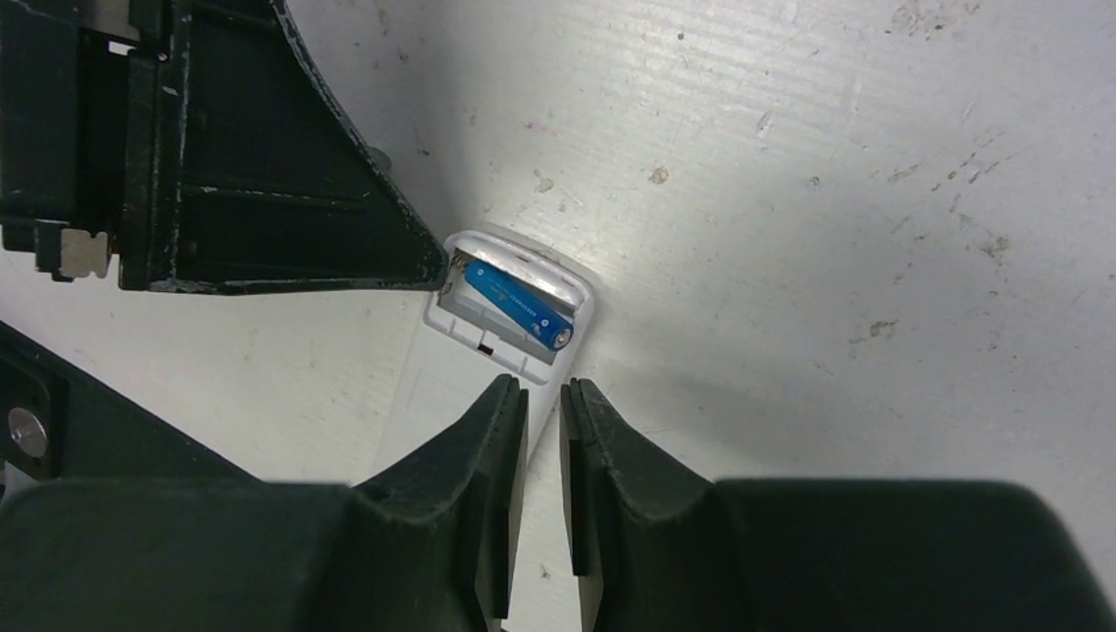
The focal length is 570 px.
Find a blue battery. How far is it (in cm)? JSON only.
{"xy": [521, 306], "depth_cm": 18.1}
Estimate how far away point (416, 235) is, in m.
0.17
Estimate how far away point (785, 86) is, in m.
0.16
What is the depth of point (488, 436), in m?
0.10
